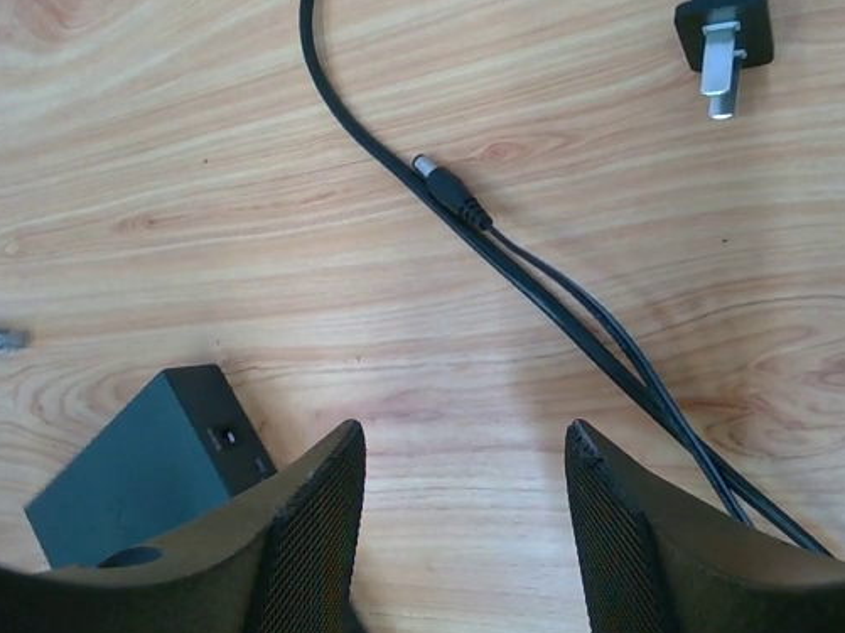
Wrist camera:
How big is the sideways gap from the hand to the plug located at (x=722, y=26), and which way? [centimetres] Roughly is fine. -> Should be 6 centimetres to the right.
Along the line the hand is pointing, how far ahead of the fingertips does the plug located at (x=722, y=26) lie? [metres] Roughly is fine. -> Roughly 0.07 metres.
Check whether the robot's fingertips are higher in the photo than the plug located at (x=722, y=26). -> No.
